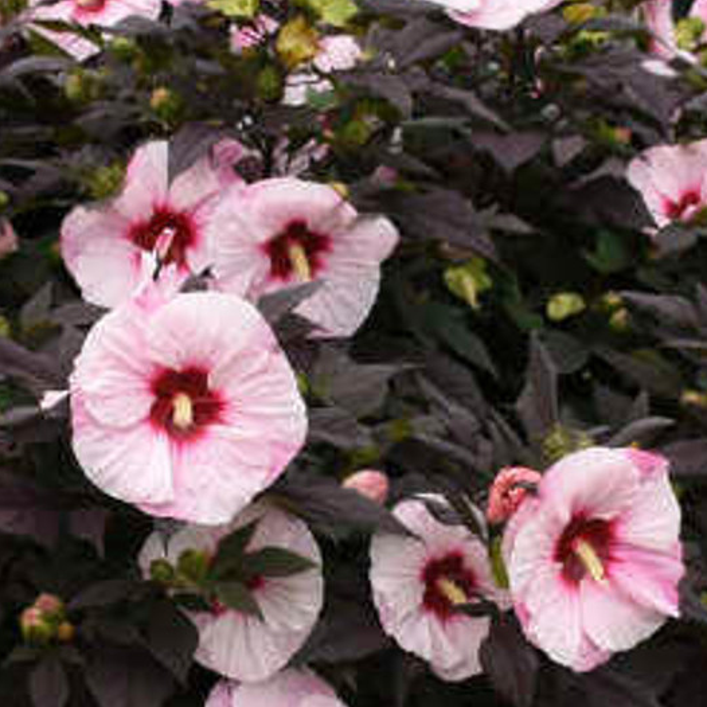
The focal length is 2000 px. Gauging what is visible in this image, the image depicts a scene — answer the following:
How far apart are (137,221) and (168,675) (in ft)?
2.19

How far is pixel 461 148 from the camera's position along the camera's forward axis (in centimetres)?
282

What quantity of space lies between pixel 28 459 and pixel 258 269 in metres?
0.46

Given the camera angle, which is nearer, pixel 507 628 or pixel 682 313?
pixel 507 628

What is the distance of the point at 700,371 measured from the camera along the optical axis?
9.18ft

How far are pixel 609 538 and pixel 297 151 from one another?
75cm

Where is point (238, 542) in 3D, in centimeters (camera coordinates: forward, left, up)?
(220, 13, -21)

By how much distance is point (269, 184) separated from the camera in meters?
2.51

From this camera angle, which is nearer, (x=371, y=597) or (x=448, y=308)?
(x=371, y=597)

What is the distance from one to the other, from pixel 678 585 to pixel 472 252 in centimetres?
56

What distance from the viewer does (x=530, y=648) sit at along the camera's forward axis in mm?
2295

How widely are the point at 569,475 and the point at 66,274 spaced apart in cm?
94

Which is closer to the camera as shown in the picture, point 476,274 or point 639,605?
point 639,605

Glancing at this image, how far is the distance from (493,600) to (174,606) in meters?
0.37

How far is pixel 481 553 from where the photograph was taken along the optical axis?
230 centimetres

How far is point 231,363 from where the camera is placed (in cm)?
213

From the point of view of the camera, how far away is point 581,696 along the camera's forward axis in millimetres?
2446

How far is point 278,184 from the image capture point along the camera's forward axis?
8.22ft

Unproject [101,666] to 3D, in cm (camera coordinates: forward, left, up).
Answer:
(219, 28, -35)

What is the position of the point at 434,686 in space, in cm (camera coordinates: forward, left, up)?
(240, -10, -40)

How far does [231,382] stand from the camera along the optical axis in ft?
7.01
